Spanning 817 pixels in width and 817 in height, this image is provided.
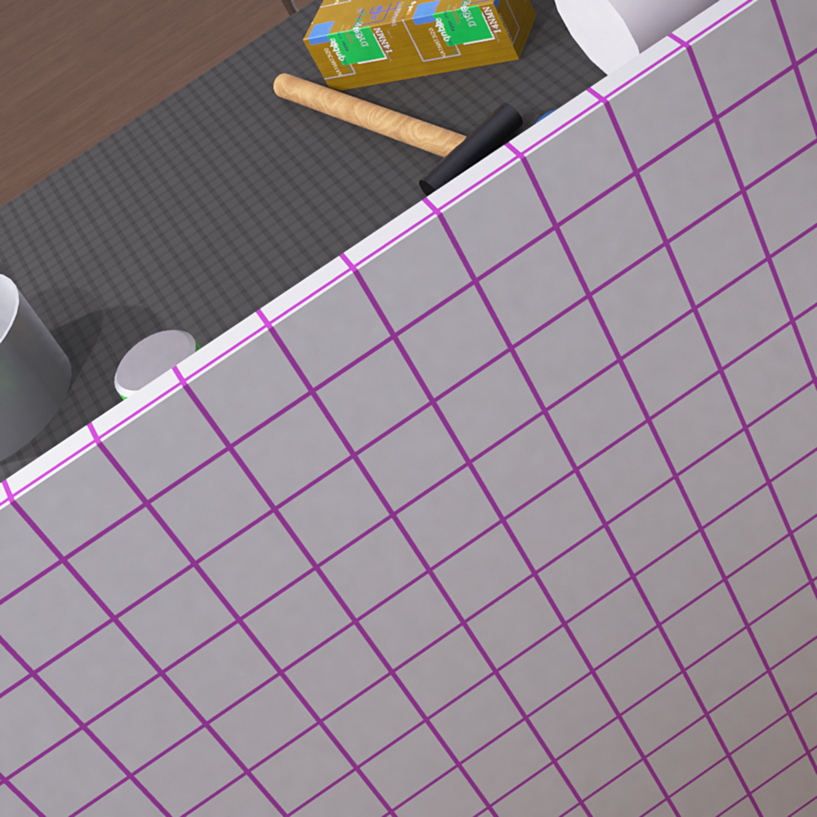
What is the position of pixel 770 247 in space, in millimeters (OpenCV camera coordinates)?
(212, -95, 1028)

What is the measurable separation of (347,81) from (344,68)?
1.7 centimetres

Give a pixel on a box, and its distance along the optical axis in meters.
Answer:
[413,37], 1.702 meters

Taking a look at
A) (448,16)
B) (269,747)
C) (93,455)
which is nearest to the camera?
(93,455)

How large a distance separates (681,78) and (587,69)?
0.70 m

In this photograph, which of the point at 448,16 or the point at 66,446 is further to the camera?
the point at 448,16

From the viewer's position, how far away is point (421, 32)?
5.555 feet

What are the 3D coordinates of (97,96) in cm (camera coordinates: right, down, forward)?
(-69.5, -69.7, 391.5)

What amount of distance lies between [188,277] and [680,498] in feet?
2.30

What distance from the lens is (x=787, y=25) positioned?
3.120ft

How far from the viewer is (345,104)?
171.3cm

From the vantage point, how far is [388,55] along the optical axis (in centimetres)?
172.9

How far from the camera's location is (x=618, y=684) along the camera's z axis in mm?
1171

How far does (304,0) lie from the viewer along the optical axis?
12.533 ft

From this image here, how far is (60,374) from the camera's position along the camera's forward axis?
63.50 inches

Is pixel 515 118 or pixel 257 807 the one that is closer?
pixel 257 807

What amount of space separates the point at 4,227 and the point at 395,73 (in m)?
0.46

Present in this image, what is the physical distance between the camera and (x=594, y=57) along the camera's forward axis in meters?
1.38
